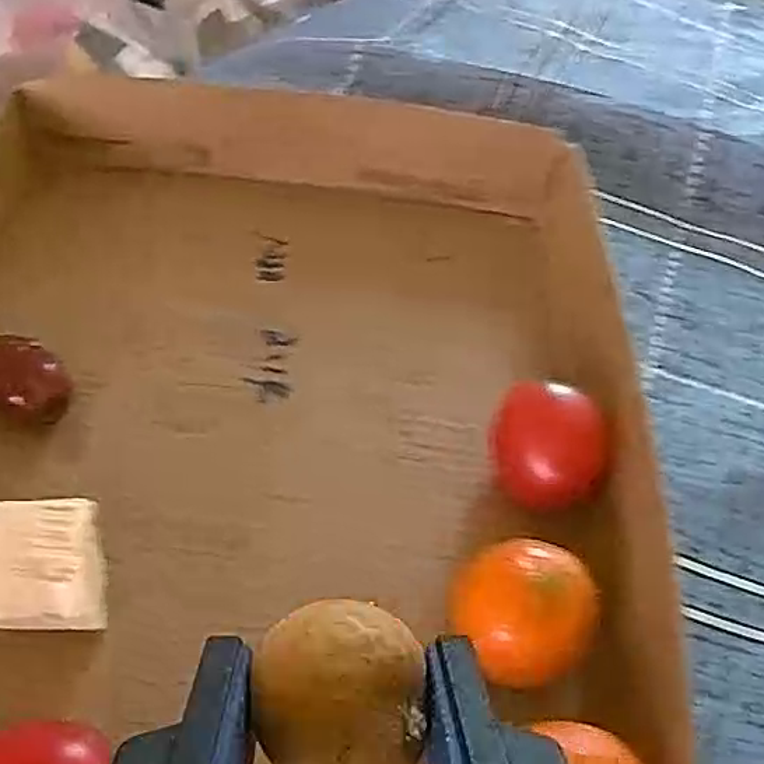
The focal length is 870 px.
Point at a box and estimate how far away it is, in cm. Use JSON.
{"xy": [288, 301], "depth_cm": 26.9}
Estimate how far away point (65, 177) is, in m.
0.300
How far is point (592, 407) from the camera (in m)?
0.221
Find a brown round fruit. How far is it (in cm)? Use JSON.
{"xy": [335, 668], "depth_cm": 11.0}
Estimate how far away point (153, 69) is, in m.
0.740
